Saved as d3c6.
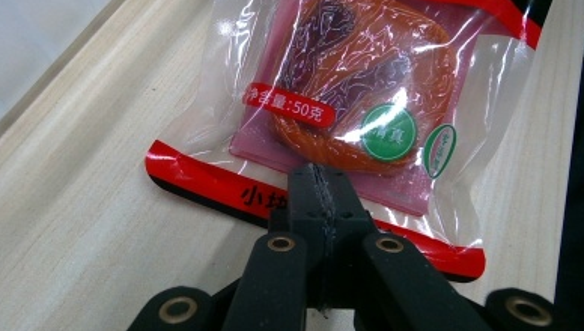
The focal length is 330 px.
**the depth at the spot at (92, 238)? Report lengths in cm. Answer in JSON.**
{"estimate_cm": 10.2}

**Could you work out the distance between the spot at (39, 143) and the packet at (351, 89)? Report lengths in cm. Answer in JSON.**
{"estimate_cm": 10.6}

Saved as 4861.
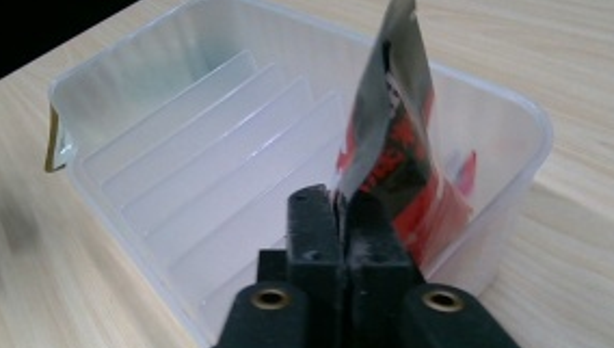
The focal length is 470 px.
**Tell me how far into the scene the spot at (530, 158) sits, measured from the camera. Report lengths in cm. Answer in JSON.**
{"estimate_cm": 16.5}

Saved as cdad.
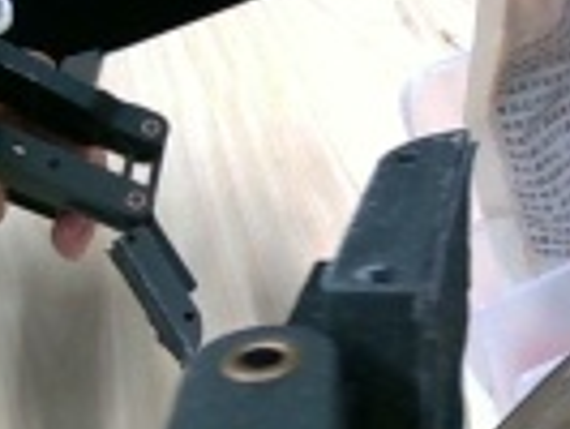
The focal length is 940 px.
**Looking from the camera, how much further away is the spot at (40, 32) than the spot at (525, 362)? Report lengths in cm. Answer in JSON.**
{"estimate_cm": 83.0}

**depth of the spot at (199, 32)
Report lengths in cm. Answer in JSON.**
{"estimate_cm": 53.0}

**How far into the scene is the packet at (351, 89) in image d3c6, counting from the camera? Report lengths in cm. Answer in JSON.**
{"estimate_cm": 9.0}

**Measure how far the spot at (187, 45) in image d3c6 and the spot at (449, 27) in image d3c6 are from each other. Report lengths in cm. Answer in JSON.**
{"estimate_cm": 9.5}

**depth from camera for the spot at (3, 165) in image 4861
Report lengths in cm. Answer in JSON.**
{"estimate_cm": 37.5}

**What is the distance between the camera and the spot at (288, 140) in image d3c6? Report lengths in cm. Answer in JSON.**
{"estimate_cm": 9.2}

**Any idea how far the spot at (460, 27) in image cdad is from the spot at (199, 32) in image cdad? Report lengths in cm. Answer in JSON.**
{"estimate_cm": 15.3}

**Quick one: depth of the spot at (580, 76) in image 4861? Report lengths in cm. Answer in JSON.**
{"estimate_cm": 31.7}

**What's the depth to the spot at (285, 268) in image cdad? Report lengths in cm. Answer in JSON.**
{"estimate_cm": 36.4}

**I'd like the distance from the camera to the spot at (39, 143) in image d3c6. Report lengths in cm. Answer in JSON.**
{"estimate_cm": 11.0}

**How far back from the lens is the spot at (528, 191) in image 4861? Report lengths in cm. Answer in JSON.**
{"estimate_cm": 26.2}

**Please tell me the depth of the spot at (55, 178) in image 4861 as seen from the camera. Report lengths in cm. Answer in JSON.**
{"estimate_cm": 35.0}

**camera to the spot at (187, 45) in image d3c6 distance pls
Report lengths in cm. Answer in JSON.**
{"estimate_cm": 13.2}

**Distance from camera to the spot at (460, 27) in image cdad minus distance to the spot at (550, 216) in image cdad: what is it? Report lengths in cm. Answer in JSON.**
{"estimate_cm": 22.2}

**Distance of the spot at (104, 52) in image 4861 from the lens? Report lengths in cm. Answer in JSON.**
{"estimate_cm": 27.4}

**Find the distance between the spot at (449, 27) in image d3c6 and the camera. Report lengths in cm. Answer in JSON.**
{"estimate_cm": 9.4}

